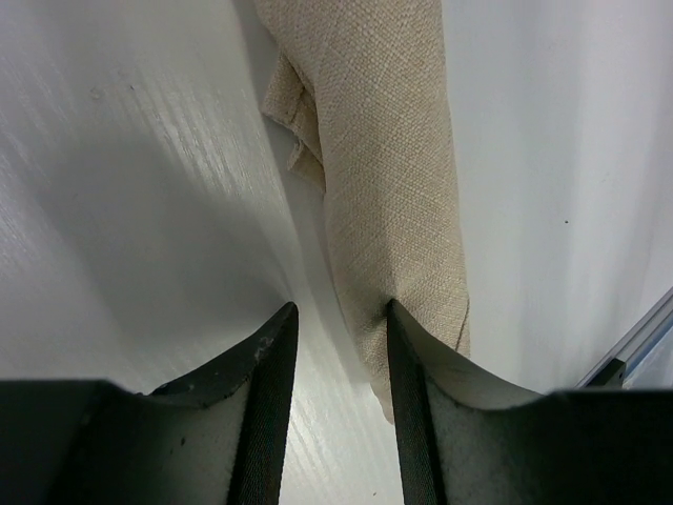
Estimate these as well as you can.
- Say the depth of the roll at <389, 189>.
- around 4.9 in
- does the side rail at <631, 352> exceed 6.7 in in distance from the camera
True or false?
- true
- Measured from the camera, is the spot at <571, 49> farther than the spot at <396, 348>? True or false?
- true
- Find the depth of the spot at <599, 181>.
- around 10.3 in
- Now find how far the spot at <556, 204> is from the side rail at <631, 352>.
- around 10.7 in
- Depth-wise, which is further back, the spot at <414, 149> or the spot at <388, 458>?
- the spot at <388, 458>
- What is the direct line distance between the roll at <389, 189> and the spot at <620, 73>?
- around 7.9 in
